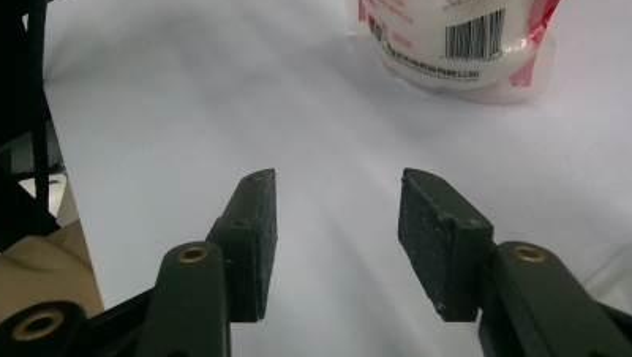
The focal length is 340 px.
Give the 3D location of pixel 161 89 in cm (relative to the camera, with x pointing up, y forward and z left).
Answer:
(6.4, 24.4, 11.0)

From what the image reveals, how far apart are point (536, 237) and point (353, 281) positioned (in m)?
0.079

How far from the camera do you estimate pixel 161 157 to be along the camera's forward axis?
21.1 cm

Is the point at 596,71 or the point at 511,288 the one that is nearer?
the point at 511,288

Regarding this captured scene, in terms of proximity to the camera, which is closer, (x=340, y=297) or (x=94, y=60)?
(x=340, y=297)

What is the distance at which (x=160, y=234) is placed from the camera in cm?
18.3

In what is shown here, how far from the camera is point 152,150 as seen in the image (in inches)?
8.49

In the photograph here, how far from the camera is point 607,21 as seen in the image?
7.62 inches

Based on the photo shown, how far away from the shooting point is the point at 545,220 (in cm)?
14.6

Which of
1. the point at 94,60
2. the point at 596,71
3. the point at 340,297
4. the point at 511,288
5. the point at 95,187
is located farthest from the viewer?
the point at 94,60

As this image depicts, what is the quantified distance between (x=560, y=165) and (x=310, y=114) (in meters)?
0.128

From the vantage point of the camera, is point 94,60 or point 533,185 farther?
point 94,60

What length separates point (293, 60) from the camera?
230mm

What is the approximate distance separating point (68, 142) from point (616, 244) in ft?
1.027

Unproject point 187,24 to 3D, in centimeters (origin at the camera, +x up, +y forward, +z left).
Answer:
(12.6, 27.8, 10.5)

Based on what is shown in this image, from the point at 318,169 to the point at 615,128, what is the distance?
141 millimetres

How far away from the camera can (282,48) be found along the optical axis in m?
0.239

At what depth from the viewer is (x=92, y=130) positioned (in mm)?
238

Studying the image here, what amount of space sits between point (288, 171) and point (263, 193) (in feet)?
0.312

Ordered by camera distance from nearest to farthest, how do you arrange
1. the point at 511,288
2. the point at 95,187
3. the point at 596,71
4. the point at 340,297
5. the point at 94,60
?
the point at 511,288, the point at 340,297, the point at 596,71, the point at 95,187, the point at 94,60

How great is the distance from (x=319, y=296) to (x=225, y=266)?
0.088 meters

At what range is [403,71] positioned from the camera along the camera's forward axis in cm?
19.0

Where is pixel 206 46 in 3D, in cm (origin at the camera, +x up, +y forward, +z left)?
(10.0, 25.8, 8.3)
